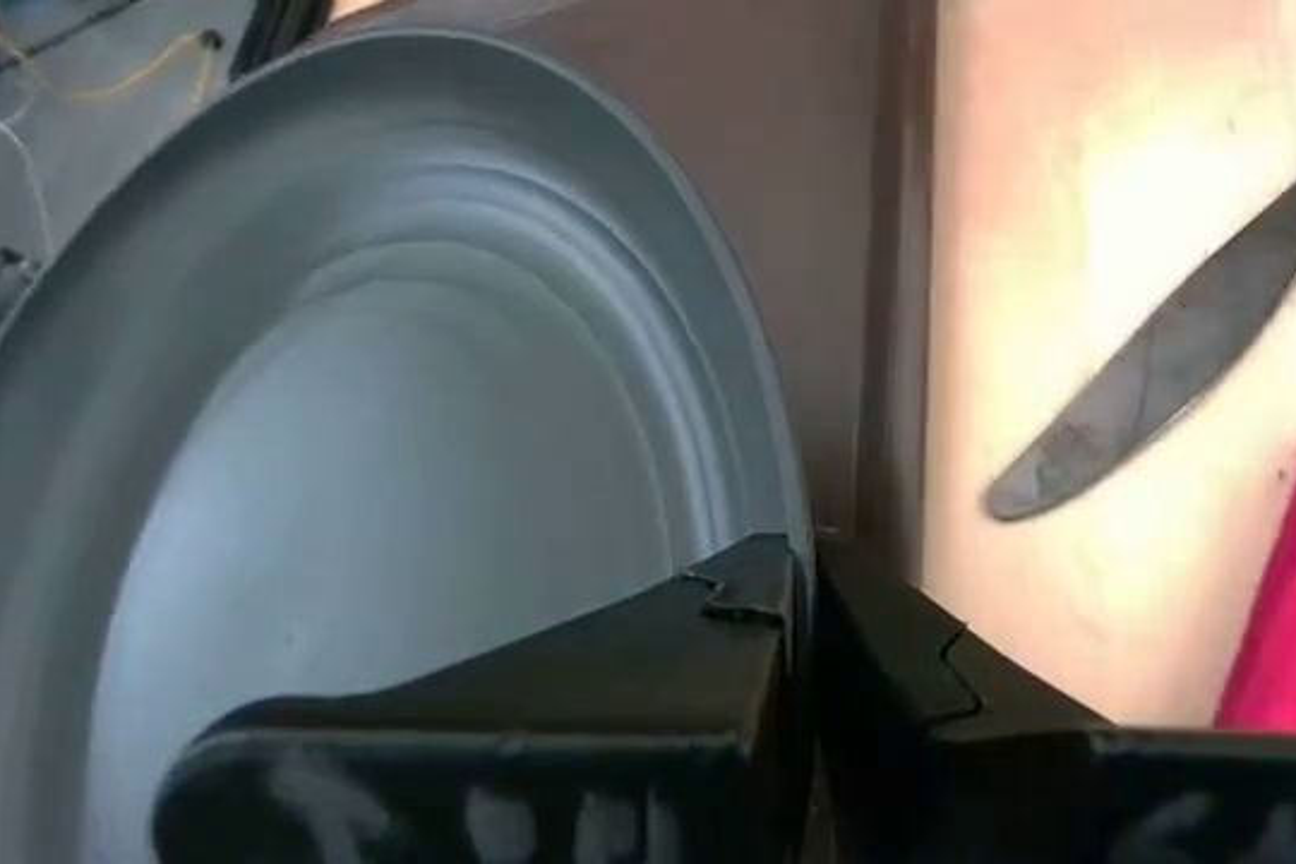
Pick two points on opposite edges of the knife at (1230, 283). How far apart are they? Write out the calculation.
Real span ≈ 2.0 cm
Endpoints: (1208, 261), (1267, 320)
Apparent span = √((1267 − 1208)² + (320 − 261)²) = 83 px
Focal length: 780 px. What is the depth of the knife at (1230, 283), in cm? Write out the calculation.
Distance from the camera = focal length × real span ÷ apparent span = 780 × 2.0 ÷ 83 = 18.8 cm
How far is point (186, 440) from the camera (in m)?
0.210
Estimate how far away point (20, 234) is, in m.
3.089
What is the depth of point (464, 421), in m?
0.169
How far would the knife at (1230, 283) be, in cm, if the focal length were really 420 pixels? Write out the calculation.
Distance from the camera = focal length × real span ÷ apparent span = 420 × 2.0 ÷ 83 = 10.1 cm
